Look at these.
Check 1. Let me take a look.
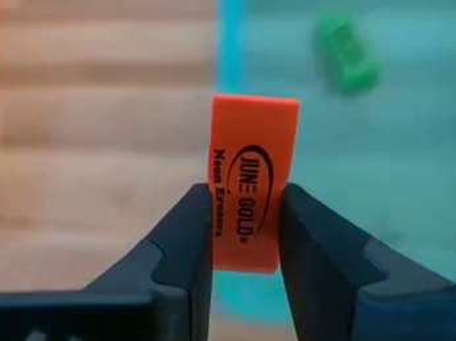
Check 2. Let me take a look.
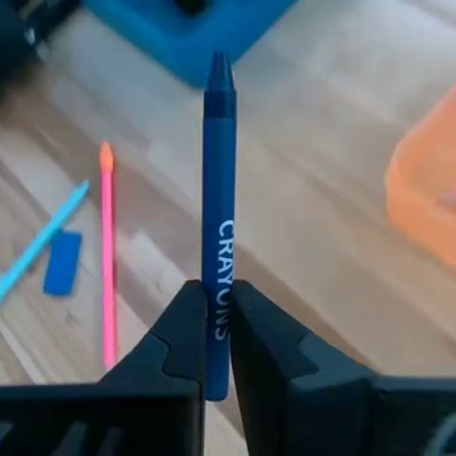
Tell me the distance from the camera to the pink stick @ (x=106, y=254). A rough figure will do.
12 inches.
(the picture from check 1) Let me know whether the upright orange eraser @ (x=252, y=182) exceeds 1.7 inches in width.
No.
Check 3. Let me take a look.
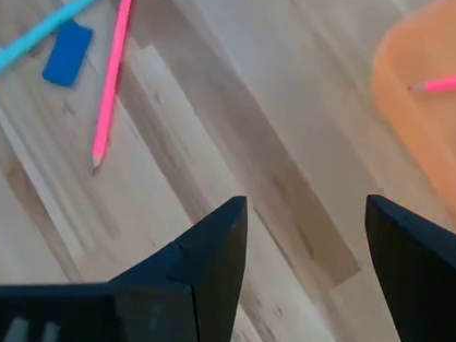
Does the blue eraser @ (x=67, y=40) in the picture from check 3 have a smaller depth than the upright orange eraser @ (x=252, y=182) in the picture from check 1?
No.
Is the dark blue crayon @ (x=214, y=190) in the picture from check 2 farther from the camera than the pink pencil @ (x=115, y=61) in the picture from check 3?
No.
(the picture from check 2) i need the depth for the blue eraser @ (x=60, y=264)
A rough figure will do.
12 inches.
